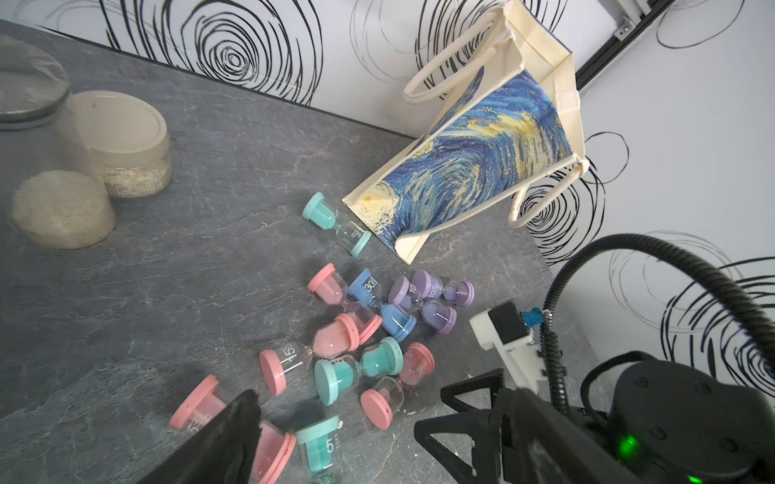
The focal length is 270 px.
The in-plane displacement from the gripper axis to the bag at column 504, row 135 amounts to 0.151 m to the right and 0.049 m up.
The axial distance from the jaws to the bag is 0.299 m.
